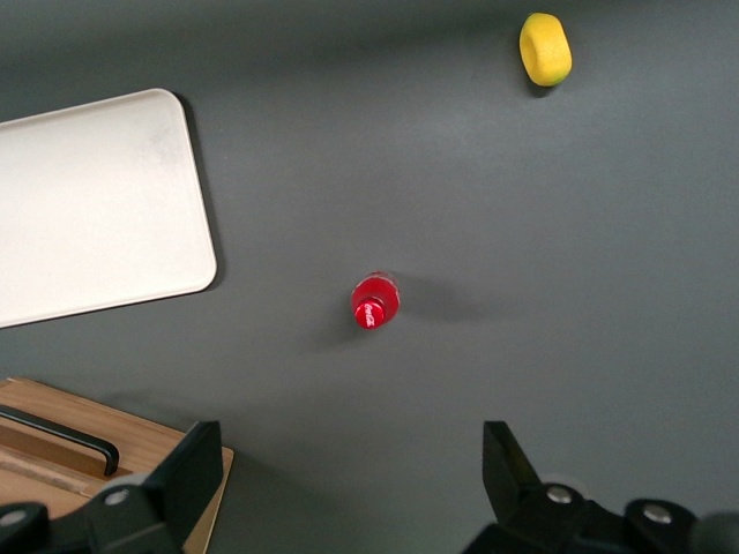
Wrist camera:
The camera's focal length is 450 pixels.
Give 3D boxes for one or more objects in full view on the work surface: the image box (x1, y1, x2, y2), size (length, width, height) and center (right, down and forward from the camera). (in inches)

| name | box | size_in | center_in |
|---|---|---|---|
| red bottle | [351, 271, 400, 330] | [1.8, 1.5, 7.3] | [0.3, 0.7, 19.6] |

